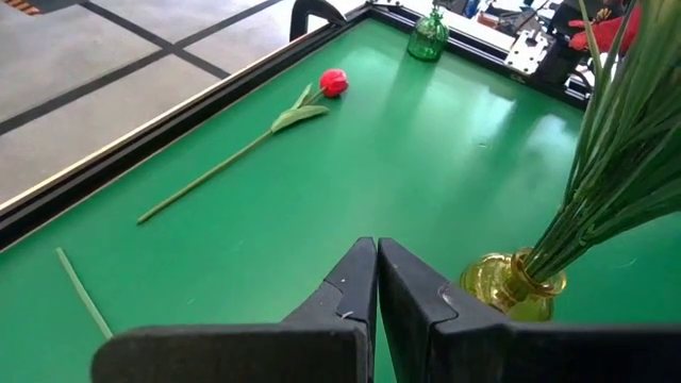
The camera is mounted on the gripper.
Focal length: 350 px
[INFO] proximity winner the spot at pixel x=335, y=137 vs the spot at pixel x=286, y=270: the spot at pixel x=286, y=270
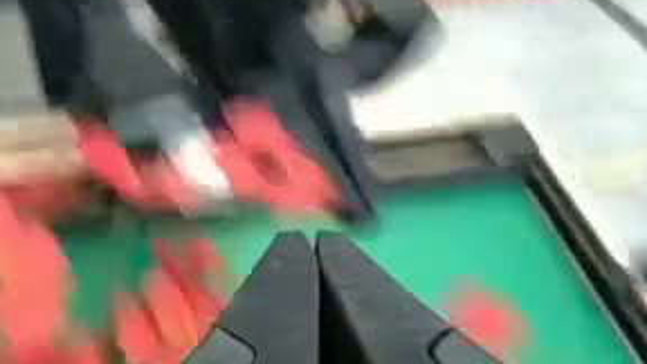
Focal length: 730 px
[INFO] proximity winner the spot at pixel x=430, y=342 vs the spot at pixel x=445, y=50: the spot at pixel x=430, y=342
